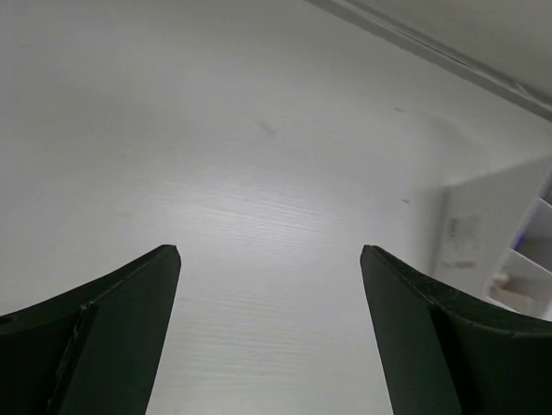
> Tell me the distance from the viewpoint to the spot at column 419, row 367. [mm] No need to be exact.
86 millimeters
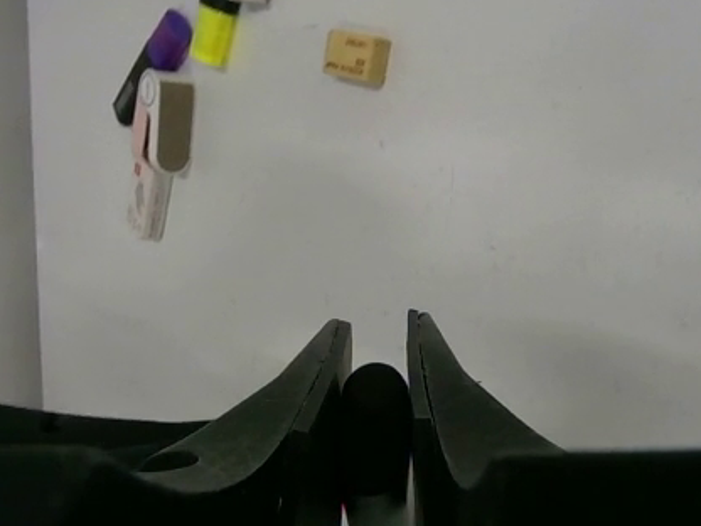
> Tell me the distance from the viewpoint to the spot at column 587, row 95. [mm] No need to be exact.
249 millimeters
